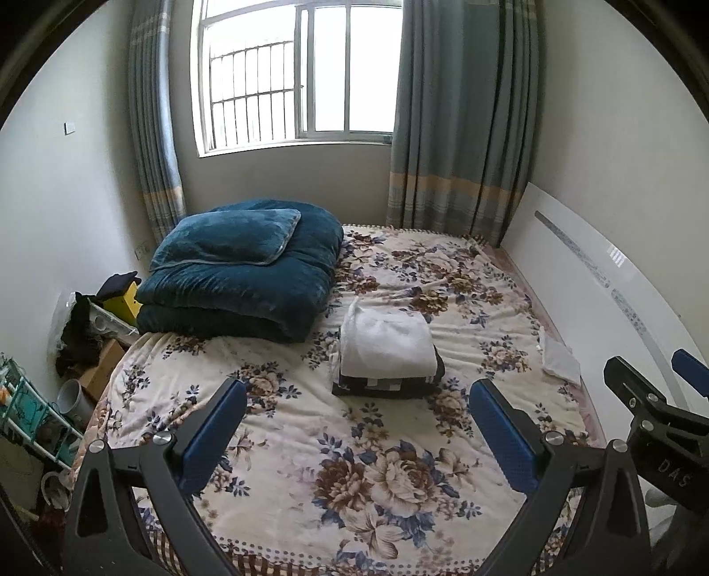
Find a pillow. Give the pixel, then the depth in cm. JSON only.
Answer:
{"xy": [244, 270], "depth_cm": 83.8}

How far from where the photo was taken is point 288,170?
157.8cm

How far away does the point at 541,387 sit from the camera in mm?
744

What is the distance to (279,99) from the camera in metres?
1.43

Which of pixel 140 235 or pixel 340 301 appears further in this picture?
pixel 140 235

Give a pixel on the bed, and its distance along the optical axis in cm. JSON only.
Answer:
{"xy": [399, 479], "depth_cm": 54.4}

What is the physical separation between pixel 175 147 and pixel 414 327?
2.10 m

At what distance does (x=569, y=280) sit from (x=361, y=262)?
3.183 ft

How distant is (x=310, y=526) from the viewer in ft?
1.48

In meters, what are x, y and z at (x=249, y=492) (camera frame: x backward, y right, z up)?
(-0.499, -0.254, -0.450)

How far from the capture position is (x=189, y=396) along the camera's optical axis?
674mm

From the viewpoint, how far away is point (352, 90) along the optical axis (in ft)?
4.32

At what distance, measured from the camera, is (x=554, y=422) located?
64.1cm

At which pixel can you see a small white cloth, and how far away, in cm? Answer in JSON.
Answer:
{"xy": [559, 359], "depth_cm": 81.4}

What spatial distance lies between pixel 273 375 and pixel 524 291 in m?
1.16

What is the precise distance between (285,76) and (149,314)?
5.403 ft

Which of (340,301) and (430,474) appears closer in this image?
(430,474)

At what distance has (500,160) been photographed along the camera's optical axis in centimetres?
133.3

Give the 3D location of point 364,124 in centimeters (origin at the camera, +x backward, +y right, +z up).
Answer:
(-145.7, 5.0, 111.1)
